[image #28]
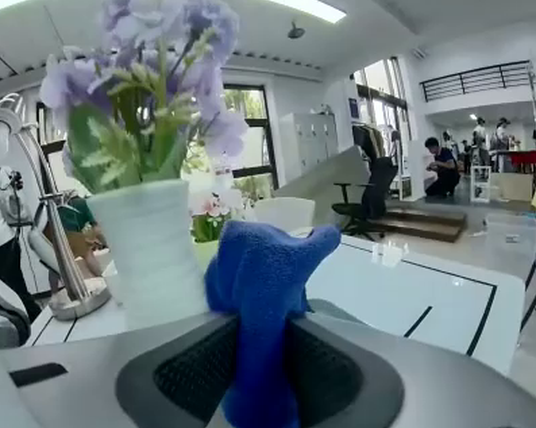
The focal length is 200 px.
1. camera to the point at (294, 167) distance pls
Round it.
10 feet
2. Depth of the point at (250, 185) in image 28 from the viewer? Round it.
11 feet
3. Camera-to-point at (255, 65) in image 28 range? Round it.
9 feet
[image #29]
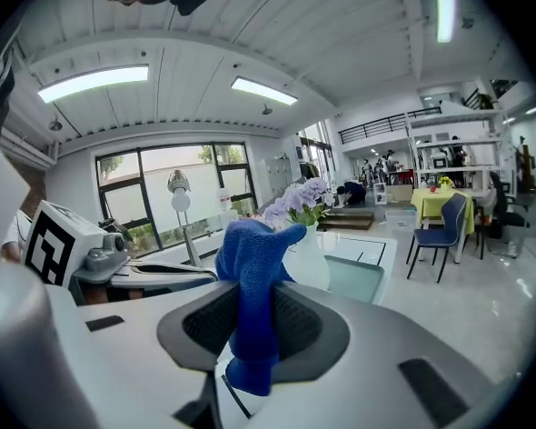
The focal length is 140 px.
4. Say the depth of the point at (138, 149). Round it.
6 feet
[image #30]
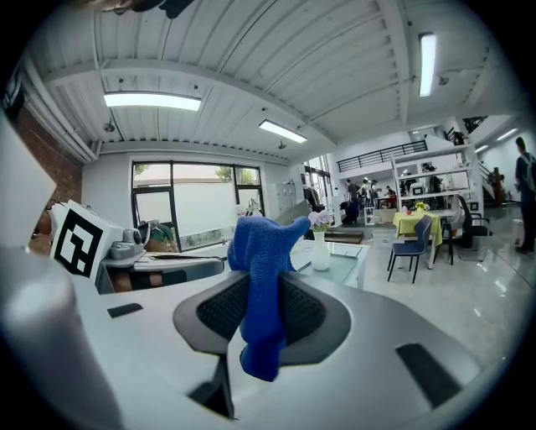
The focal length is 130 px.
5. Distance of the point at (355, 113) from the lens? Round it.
6 feet
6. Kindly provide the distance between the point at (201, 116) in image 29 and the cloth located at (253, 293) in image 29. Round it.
11 feet
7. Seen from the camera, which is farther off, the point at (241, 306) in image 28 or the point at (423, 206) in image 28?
the point at (423, 206) in image 28
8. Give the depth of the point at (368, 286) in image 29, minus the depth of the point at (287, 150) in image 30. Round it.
-11 feet
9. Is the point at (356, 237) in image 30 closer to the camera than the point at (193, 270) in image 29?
no
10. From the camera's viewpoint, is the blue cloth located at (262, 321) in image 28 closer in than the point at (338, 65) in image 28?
yes
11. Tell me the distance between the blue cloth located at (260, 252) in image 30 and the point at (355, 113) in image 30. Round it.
11 feet
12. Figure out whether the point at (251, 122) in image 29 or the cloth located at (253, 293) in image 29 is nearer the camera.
the cloth located at (253, 293) in image 29
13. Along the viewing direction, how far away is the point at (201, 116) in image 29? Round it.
7 feet
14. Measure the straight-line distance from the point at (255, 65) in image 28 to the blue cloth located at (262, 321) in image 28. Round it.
12 feet
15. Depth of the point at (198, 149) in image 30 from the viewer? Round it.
9 feet
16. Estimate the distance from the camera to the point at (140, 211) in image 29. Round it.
7 feet
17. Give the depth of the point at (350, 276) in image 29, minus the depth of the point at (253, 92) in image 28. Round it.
-9 feet
